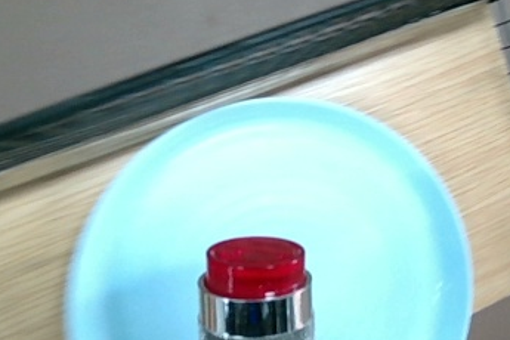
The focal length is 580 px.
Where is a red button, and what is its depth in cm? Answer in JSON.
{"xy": [250, 268], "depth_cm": 13.1}
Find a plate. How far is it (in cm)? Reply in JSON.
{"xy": [315, 173], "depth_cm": 26.8}
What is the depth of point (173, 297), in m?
0.260
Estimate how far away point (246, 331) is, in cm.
13.1
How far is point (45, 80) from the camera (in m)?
0.388
